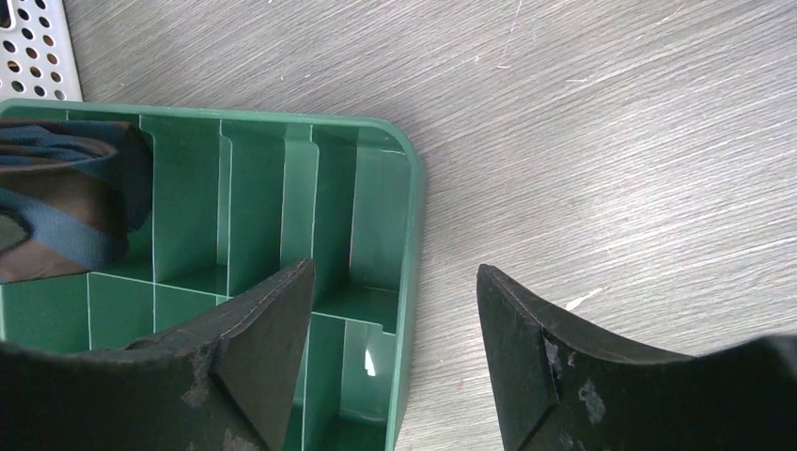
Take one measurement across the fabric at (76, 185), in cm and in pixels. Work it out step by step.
True size: about 7.6 cm
Edge pixels: (76, 121), (76, 272)
Size in pixels = 272 - 121 = 151 px
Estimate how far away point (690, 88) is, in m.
0.25
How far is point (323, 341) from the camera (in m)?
0.29
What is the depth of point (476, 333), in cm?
29.9
